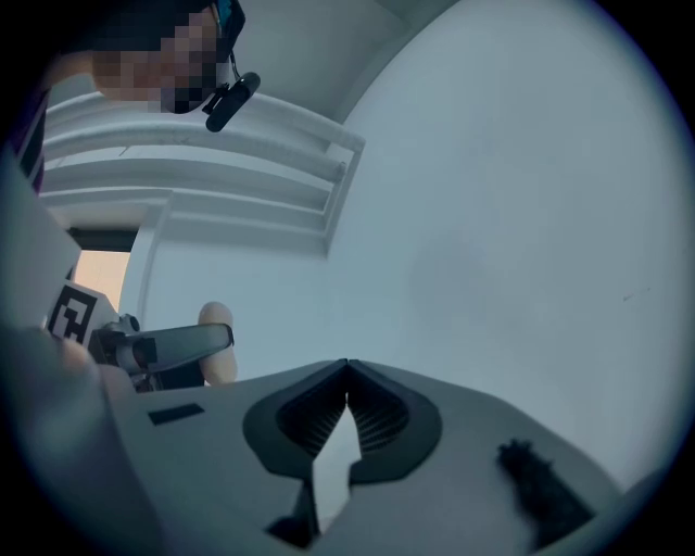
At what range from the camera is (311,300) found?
903 mm

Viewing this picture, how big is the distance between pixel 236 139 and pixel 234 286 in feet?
2.466

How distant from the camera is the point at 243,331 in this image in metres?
0.665

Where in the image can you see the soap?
(216, 316)

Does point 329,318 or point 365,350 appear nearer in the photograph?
point 365,350

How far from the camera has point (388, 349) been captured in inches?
21.50

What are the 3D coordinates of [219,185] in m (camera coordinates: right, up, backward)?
(-0.807, 0.579, -0.798)

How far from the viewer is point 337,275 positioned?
909 mm

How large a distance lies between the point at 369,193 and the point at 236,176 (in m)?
0.831

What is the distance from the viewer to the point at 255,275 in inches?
31.02

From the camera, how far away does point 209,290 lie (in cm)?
63.8

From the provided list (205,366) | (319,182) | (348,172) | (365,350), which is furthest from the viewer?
(319,182)

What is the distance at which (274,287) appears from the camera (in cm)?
82.0

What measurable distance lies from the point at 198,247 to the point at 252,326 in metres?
0.502

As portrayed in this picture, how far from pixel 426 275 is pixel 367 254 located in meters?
0.297

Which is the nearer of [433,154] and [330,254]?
[433,154]

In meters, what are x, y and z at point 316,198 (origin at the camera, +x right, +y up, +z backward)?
(-0.235, 0.589, -1.145)

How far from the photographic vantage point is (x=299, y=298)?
0.871 metres
